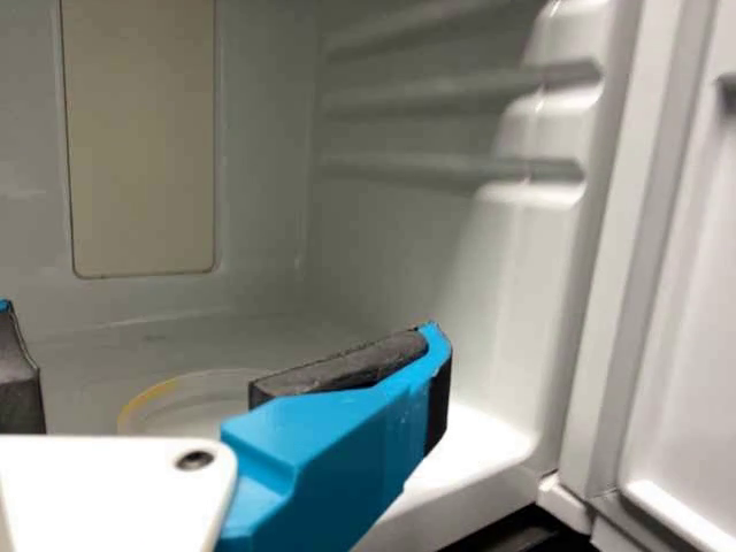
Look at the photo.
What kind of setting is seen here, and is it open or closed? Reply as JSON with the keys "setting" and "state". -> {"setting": "inside of a white, fridge-like compartment", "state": "open"}
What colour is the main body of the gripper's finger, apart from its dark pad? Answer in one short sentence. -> It is bright blue.
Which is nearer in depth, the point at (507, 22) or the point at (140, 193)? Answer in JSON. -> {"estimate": "point at (507, 22)"}
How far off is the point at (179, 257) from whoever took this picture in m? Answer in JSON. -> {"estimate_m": 0.426}
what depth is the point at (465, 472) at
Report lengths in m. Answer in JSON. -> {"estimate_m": 0.266}
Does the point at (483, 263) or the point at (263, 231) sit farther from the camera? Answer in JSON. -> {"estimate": "point at (263, 231)"}
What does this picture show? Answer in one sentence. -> A gripper with dark-padded fingers reaches towards an open, white, fridge-like compartment with a round, clear object with a yellowish rim on its floor.
